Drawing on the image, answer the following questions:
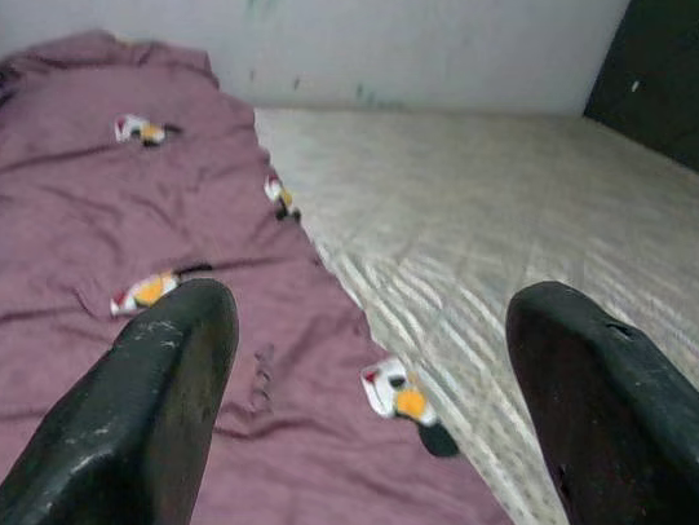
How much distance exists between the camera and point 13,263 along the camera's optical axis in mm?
648

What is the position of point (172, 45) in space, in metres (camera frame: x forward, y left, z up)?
(1.178, 0.396, 0.483)

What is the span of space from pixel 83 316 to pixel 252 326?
0.640 ft

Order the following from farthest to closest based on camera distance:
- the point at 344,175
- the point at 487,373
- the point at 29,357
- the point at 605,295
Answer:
the point at 344,175, the point at 605,295, the point at 487,373, the point at 29,357

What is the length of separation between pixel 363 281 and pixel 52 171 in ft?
1.738

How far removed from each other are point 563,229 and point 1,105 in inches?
42.92

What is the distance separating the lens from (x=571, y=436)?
79 millimetres

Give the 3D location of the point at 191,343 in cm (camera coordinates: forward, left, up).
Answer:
(7.6, 2.3, -1.2)

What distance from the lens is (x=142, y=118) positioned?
3.317 ft

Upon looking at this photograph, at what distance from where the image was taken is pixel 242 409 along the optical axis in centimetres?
50.8

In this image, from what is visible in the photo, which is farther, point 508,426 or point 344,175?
point 344,175

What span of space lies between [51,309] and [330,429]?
353mm

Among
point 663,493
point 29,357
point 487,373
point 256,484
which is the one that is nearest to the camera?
point 663,493

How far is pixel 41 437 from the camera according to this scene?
0.193 feet

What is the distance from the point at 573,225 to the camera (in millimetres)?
1063

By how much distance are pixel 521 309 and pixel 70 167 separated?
911 millimetres

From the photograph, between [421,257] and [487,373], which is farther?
[421,257]

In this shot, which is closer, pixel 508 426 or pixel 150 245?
pixel 508 426

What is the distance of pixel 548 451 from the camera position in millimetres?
88

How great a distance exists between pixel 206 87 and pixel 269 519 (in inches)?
37.46

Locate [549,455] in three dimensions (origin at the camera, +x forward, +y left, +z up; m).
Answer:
(0.088, -0.034, -0.033)

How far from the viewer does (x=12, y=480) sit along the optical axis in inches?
2.19

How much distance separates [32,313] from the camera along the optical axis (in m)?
0.589
